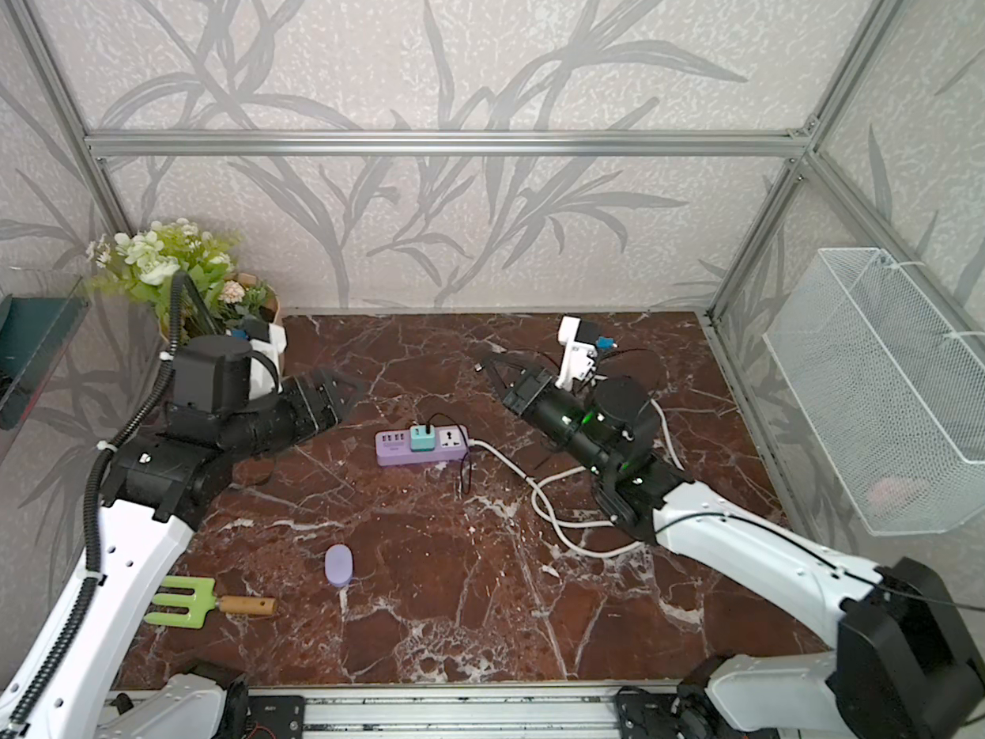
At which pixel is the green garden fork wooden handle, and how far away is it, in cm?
(228, 604), 83.5 cm
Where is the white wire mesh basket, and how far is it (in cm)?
(930, 443), 62.1 cm
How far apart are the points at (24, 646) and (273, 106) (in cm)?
89.2
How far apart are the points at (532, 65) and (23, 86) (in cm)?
74.8
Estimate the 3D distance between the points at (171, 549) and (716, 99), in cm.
100.0
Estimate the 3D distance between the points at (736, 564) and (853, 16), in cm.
81.8
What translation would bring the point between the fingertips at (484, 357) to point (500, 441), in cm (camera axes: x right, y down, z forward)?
6.0, 14.7, 27.8
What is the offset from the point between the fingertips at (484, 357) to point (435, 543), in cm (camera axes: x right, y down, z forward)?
-5.8, 29.1, 16.0
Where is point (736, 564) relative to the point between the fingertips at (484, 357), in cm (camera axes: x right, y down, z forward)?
19.8, 18.9, -23.2
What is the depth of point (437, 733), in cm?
75.6
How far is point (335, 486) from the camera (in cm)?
98.0
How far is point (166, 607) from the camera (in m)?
0.85
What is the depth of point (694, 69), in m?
0.89
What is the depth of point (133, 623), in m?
0.44
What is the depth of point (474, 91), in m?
0.92
